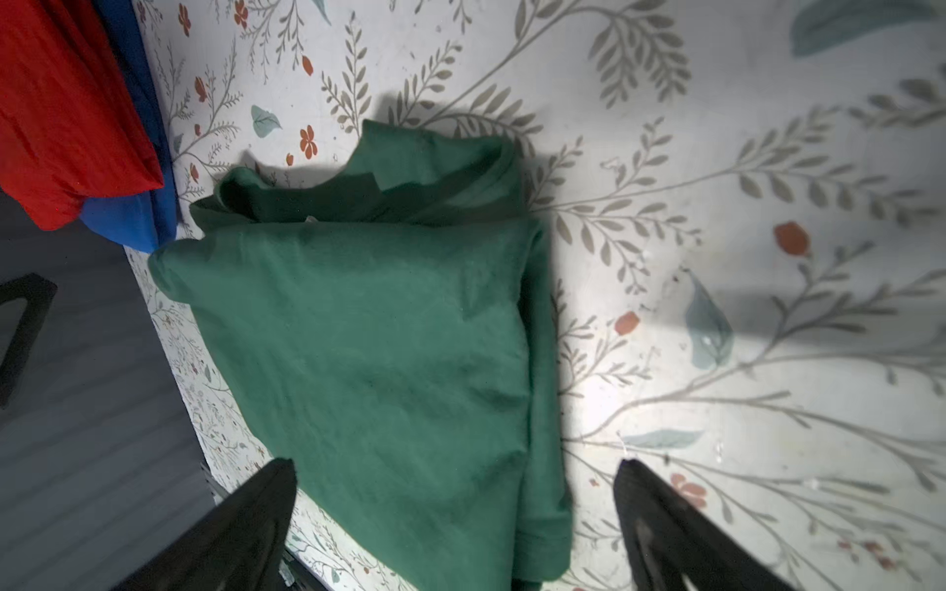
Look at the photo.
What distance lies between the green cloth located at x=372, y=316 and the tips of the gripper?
Close to 3.3 inches.
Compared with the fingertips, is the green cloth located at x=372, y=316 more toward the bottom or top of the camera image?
The green cloth located at x=372, y=316 is nearer the top of the camera image than the fingertips.
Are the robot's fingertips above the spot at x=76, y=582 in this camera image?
Yes.
